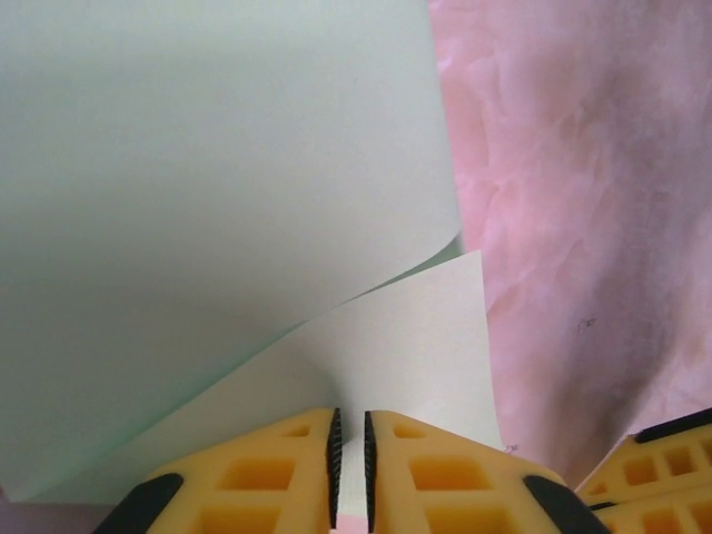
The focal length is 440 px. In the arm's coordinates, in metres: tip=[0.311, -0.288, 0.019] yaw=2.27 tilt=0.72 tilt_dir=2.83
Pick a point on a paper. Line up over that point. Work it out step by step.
Paper: at (402, 349)
Going straight down, the gripper lands at: (347, 427)
Offset right in the picture ≈ 0.016 m
Offset up in the picture ≈ 0.015 m
Picture right, in the arm's axes = (cos(yaw), sin(yaw)) = (cos(2.27), sin(2.27)) = (-0.644, 0.765)
Picture up, in the arm's axes = (-sin(yaw), cos(yaw)) = (-0.765, -0.644)
Move = offset right × picture right + offset up × picture up = 0.016 × (-0.644, 0.765) + 0.015 × (-0.765, -0.644) = (-0.022, 0.003) m
Target = tip + move = (0.311, -0.288) + (-0.022, 0.003) = (0.289, -0.285) m
Distance to move = √((-0.022)² + 0.003²) = 0.022 m
Lined up before moving (within 0.02 m)? 0.022 ≥ 0.02, so no
